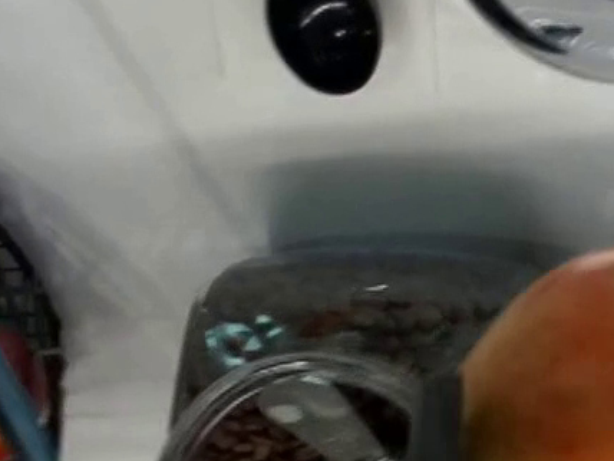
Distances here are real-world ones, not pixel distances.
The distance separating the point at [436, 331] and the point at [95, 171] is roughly 181mm.
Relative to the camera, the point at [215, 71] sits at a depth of 422mm.
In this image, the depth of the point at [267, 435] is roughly 406mm.
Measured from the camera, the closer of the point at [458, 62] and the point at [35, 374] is the point at [458, 62].
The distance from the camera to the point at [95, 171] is 477mm.
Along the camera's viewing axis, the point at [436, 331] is 372mm out.
